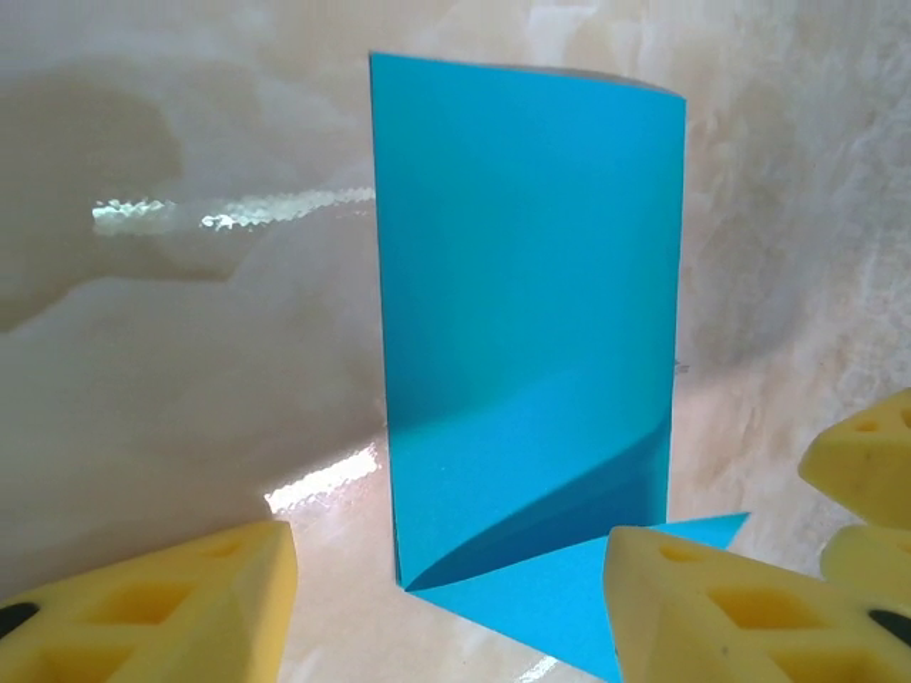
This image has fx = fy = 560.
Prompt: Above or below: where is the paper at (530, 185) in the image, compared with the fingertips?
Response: above

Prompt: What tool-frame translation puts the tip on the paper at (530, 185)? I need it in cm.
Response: right: 2 cm, up: 5 cm, forward: 5 cm

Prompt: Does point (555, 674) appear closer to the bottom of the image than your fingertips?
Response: yes

